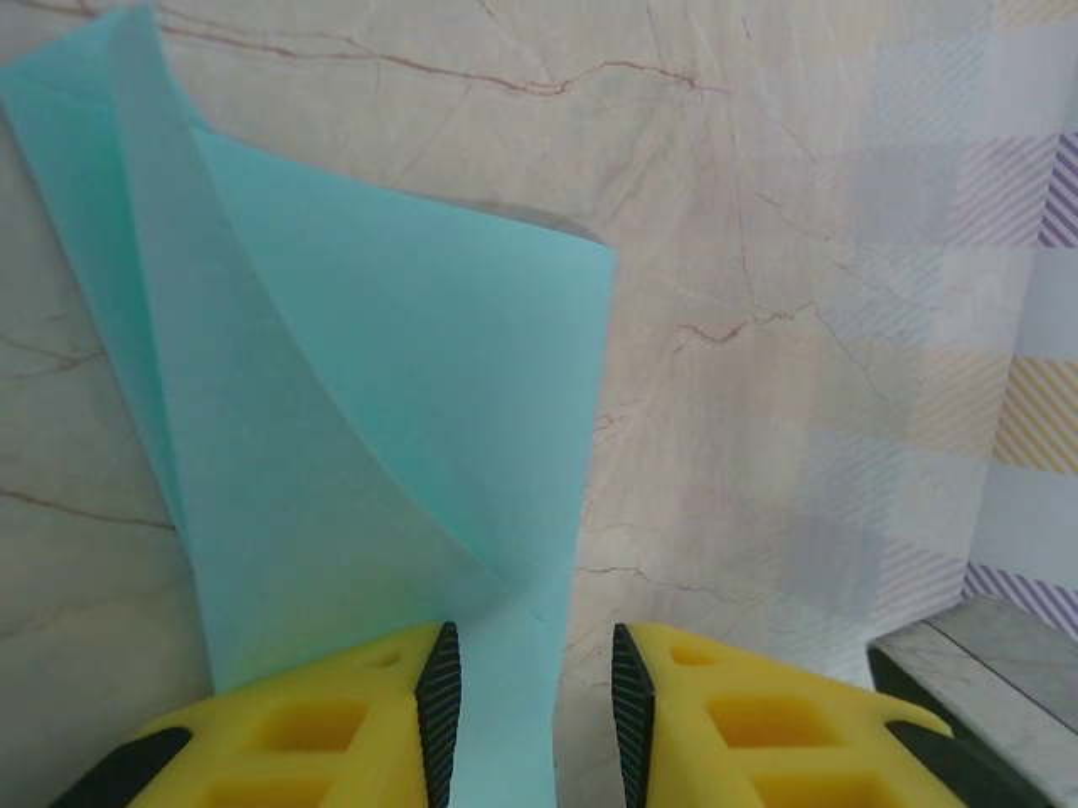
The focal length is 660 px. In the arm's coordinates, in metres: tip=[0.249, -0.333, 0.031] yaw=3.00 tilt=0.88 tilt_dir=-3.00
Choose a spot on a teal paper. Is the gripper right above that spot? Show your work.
Teal paper: pixel (357, 366)
Spot straight below the gripper: (464, 620)
Offset right in the image ≈ -0.016 m
Offset up in the image ≈ 0.042 m
Image right, in the arm's axes = (cos(yaw), sin(yaw)) = (cos(3.00), sin(3.00)) = (-0.990, 0.141)
Image up, in the arm's axes = (-sin(yaw), cos(yaw)) = (-0.141, -0.990)
Move = offset right × image right + offset up × image up = -0.016 × (-0.990, 0.141) + 0.042 × (-0.141, -0.990) = (0.010, -0.044) m
New position = tip + move = (0.249, -0.333) + (0.010, -0.044) = (0.259, -0.377) m
Distance to move = √(0.010² + (-0.044)²) = 0.045 m
Lined up (within 0.02 m)? 0.045 ≥ 0.02, so no
